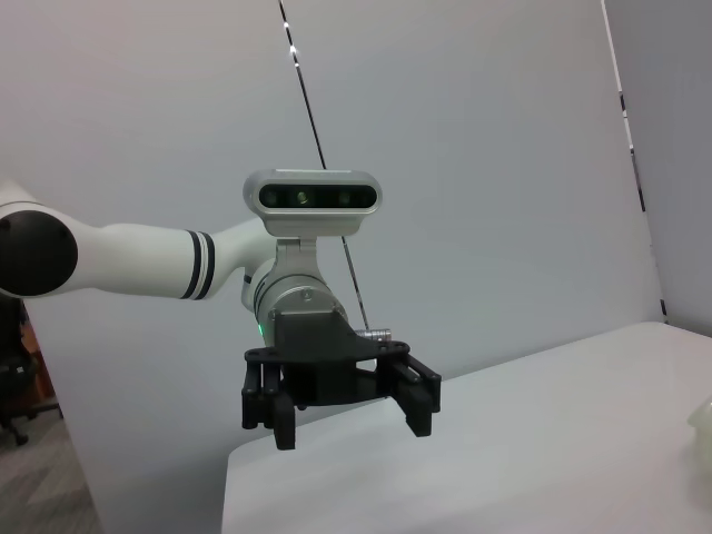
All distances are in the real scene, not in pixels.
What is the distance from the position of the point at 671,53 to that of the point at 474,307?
1.261ft

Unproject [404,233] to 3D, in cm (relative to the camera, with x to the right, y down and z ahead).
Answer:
(5.4, -4.7, 88.8)

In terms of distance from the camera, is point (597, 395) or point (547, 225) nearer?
point (597, 395)

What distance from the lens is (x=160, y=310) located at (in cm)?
85.4

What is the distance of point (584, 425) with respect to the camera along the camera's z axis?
0.68 metres

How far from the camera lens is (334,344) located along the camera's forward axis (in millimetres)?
411

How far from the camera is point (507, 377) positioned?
0.86m

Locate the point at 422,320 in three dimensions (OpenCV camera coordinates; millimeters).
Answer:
(79, 71, 908)

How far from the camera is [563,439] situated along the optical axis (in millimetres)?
659

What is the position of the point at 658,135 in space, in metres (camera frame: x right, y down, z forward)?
(0.364, -0.165, 0.840)

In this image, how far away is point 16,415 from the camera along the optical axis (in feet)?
9.63

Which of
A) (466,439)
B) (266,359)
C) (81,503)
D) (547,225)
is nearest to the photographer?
(266,359)

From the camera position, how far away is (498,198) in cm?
89.7

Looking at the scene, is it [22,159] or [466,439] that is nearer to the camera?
[466,439]

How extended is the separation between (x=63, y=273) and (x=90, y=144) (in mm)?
430

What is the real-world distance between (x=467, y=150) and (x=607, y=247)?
0.780ft

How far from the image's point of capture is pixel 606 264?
3.047 feet

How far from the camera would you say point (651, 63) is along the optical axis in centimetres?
81.2

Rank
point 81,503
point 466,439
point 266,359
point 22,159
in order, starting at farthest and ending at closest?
point 81,503 > point 22,159 > point 466,439 > point 266,359

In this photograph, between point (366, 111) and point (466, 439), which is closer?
point (466, 439)

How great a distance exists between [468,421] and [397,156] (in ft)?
1.13

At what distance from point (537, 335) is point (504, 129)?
11.16 inches

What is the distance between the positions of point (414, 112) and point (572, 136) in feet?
0.70
